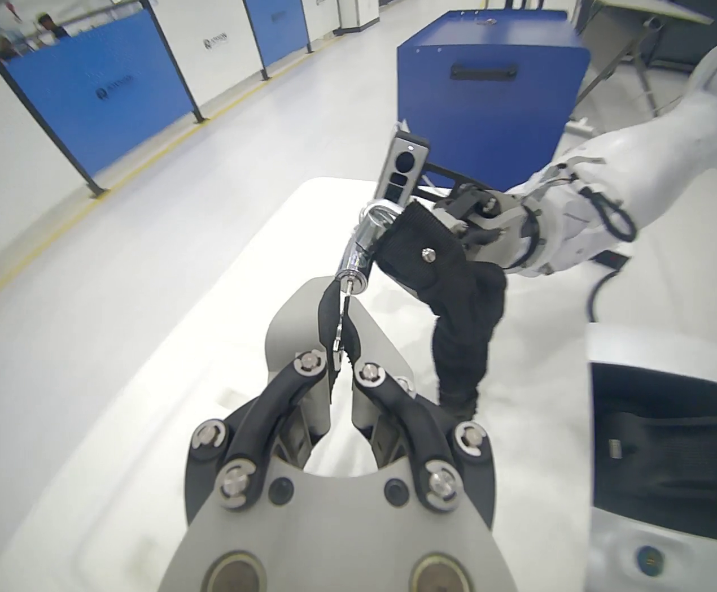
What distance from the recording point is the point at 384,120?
7.596 ft

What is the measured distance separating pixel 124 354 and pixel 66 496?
1095mm

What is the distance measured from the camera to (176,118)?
2.62m

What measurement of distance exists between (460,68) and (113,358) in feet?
5.39

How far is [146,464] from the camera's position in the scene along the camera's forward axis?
275 millimetres

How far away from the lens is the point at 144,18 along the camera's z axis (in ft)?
6.88

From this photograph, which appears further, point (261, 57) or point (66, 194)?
point (261, 57)

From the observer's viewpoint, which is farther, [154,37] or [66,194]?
[154,37]

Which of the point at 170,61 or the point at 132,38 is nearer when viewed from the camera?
the point at 132,38

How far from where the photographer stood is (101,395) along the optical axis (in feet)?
3.31

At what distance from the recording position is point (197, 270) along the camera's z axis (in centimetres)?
142.4

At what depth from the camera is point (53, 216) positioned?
1.95 metres

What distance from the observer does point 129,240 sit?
1656mm

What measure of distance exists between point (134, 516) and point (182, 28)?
13.376ft

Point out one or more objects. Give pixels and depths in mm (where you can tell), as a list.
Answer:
- shiny silver padlock (363, 241): 141 mm
- small silver key (337, 355)

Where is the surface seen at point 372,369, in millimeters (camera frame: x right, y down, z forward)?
(5, 25, 91)

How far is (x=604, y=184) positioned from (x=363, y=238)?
20.8cm

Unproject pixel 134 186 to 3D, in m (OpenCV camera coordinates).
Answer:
(-1.914, -0.943, 2.128)
